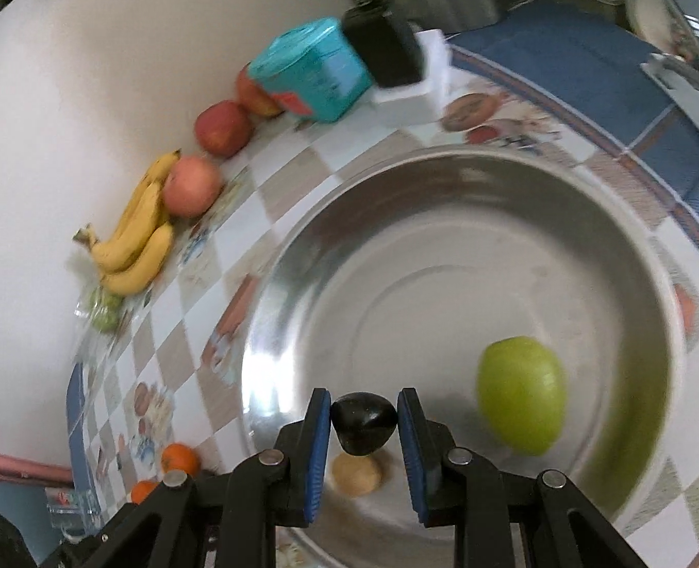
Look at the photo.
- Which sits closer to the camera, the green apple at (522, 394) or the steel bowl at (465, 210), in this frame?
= green apple
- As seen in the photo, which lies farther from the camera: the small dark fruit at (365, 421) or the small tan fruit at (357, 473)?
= small tan fruit
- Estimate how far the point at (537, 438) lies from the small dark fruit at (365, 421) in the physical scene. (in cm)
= 6.9
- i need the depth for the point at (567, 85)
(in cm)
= 16.4
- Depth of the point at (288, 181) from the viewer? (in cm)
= 26.8
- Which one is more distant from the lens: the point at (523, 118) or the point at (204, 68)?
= point at (204, 68)
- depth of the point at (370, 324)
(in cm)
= 18.2
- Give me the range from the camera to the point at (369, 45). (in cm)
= 16.8
